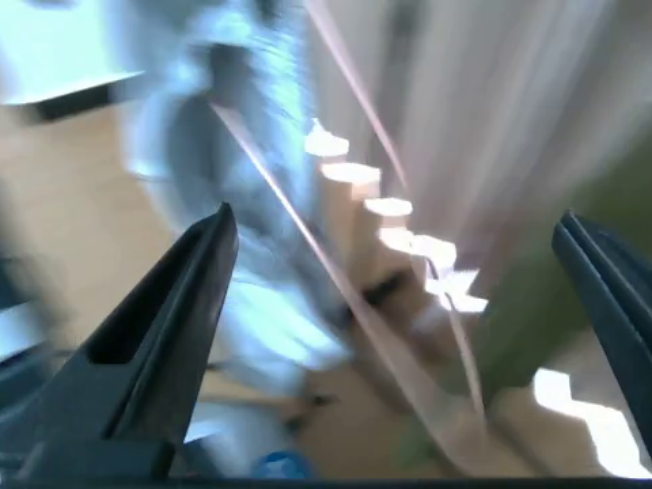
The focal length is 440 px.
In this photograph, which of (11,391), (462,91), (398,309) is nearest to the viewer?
(11,391)

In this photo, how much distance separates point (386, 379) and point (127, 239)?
871 millimetres

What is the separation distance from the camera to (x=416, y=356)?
109.2cm

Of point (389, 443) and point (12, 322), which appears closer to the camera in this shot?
point (12, 322)

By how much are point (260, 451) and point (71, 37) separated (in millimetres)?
1547

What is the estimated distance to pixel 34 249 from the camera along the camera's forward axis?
1.367m

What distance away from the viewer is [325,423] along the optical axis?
1013mm

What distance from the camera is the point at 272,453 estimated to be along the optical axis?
79.0 cm

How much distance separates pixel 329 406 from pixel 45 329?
28.68 inches

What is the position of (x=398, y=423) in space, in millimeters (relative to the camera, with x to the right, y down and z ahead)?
(171, 414, 1009)

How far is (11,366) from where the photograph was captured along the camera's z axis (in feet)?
1.311

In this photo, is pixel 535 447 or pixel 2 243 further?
pixel 535 447

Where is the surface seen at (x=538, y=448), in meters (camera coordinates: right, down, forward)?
(0.491, 0.472, 0.969)

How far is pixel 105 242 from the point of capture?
136.9cm

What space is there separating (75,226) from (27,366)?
113.7 centimetres

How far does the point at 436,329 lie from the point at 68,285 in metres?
1.017

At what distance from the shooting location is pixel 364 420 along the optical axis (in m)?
1.014

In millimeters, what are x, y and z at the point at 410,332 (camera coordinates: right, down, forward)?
(223, 227, 1130)

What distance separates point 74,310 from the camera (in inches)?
48.86

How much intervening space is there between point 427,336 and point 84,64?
1.547m

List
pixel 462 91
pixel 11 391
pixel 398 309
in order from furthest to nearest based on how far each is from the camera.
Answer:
pixel 398 309 > pixel 462 91 > pixel 11 391

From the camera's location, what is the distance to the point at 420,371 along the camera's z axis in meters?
1.072
